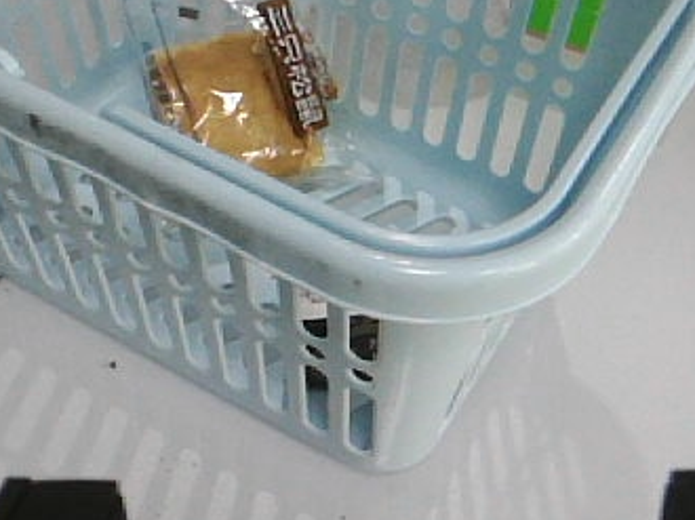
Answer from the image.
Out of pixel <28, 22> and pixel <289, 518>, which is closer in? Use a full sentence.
Of the two, pixel <28, 22> and pixel <289, 518>, the one nearest the camera is pixel <289, 518>.
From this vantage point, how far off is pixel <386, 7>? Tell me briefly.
Pixel <386, 7> lies at roughly 19.3 inches from the camera.
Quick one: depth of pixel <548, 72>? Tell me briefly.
From the lens, pixel <548, 72> is about 18.0 inches away.
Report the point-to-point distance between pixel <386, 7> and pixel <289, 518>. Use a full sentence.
The real-world distance between pixel <386, 7> and pixel <289, 518> is approximately 9.4 inches.
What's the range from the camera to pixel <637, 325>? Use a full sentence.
The distance from the camera to pixel <637, 325> comes out to 19.5 inches.
